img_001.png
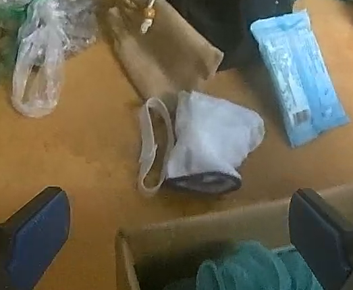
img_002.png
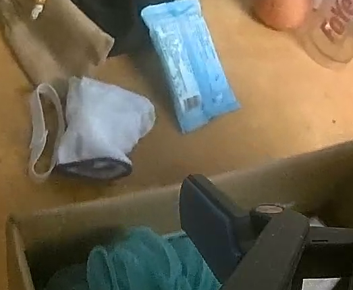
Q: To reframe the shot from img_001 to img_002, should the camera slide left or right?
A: right
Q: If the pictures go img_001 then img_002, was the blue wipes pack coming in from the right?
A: yes
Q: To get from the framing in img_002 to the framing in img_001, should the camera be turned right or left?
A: left
